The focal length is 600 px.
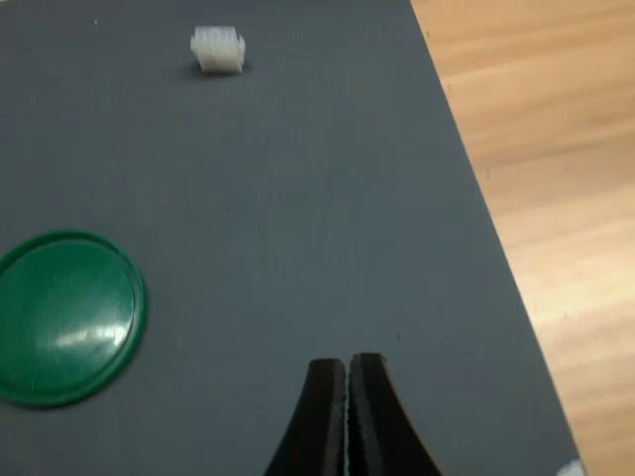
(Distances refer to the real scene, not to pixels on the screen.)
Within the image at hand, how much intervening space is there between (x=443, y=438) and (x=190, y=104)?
22.4cm

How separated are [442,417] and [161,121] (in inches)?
8.58

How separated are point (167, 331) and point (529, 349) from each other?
0.557ft

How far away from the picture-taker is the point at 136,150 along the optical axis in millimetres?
335

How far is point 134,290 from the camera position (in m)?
0.293

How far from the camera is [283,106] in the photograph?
0.344m

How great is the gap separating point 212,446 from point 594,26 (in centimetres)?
31.7

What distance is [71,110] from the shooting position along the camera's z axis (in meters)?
0.348

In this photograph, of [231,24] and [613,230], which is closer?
[613,230]

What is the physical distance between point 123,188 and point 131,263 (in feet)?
0.164

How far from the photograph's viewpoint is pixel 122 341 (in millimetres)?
284

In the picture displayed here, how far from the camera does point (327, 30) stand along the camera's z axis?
1.204 feet

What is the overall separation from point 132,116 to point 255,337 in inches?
5.95

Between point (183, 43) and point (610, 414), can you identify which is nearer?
point (610, 414)

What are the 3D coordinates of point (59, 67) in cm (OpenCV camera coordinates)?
(-15.5, -10.2, 36.2)

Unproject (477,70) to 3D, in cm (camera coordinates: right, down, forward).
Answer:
(9.2, -9.7, 35.0)

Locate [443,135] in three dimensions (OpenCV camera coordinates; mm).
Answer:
(68, -57, 331)

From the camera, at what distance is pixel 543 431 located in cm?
26.3

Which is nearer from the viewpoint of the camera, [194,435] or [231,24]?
[194,435]

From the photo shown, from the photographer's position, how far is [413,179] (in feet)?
1.048

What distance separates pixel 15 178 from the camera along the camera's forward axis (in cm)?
32.9
